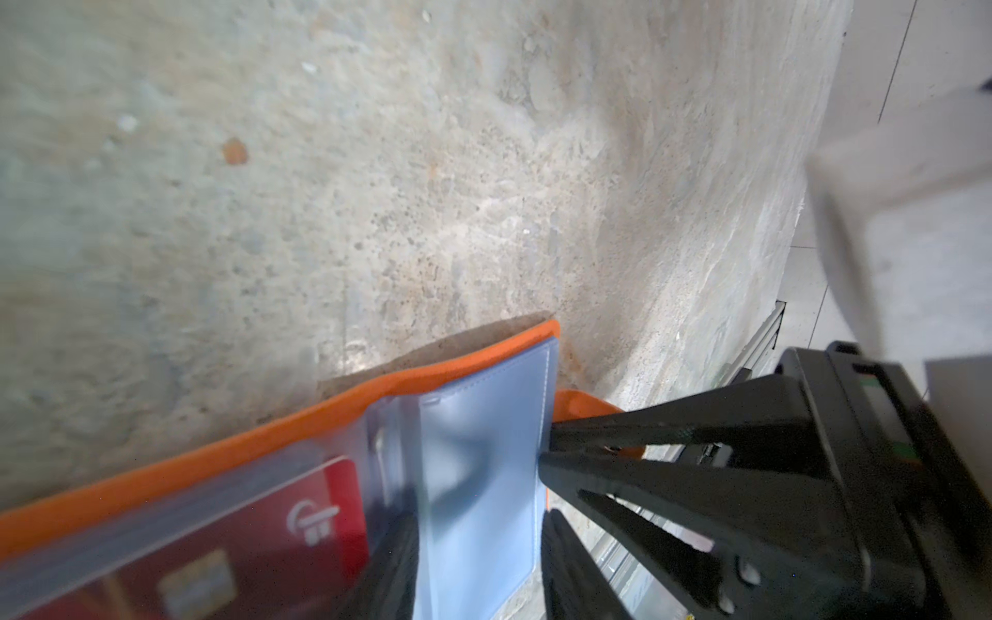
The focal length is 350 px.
### Should the TCP slide left or right to align with the card holder seen at x=214, y=456? Reply in plain English.
The card holder seen at x=214, y=456 is positioned to the gripper's left.

